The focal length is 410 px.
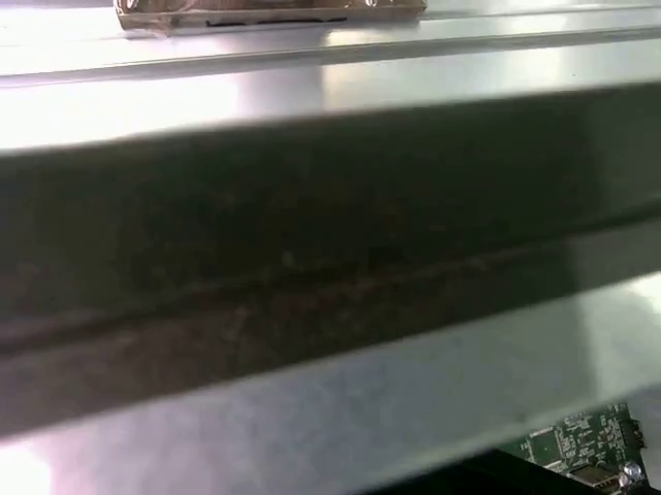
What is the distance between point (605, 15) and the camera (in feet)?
0.831

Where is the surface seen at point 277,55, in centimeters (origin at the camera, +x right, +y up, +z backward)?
(-2.6, 10.0, -20.4)

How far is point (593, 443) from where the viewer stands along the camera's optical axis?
19.3 centimetres

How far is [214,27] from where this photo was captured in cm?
20.2

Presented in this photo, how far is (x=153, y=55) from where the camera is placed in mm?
191

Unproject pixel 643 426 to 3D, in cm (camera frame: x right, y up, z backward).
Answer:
(15.9, -8.7, -20.4)

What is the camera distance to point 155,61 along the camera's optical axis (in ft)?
0.628

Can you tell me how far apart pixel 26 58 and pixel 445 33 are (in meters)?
0.209

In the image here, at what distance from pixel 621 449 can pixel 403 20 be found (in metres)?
0.248

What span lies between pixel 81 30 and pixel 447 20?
0.189 m

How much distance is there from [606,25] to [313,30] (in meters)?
0.187

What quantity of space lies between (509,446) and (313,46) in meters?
0.216

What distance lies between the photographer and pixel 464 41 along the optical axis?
0.228 m

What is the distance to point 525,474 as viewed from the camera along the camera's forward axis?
93 mm

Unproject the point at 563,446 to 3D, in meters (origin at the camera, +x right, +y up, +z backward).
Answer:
(0.110, -0.090, -0.189)

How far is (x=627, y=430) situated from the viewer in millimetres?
197

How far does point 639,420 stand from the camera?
20.3 centimetres
